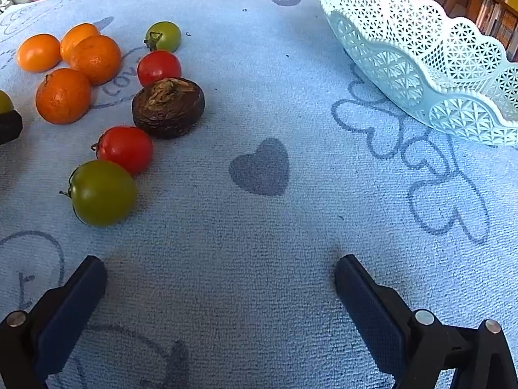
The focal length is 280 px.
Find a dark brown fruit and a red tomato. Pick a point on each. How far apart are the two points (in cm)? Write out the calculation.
Dark brown fruit: pixel (168, 107), depth ≈ 14.1 cm
Red tomato: pixel (160, 63), depth ≈ 16.4 cm
Gap across the image ≈ 3.7 cm
Depth gap = 16.4 - 14.1 = 2.3 cm
Total distance = sqrt(gap across the image^2 + depth gap^2) = sqrt(3.7^2 + 2.3^2) = 4.4 cm
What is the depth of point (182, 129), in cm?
14.8
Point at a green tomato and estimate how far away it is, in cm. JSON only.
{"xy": [102, 190], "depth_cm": 10.7}
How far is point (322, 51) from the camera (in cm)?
20.7
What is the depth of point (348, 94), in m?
0.173
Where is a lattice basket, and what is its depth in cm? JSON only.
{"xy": [449, 76], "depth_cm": 18.7}
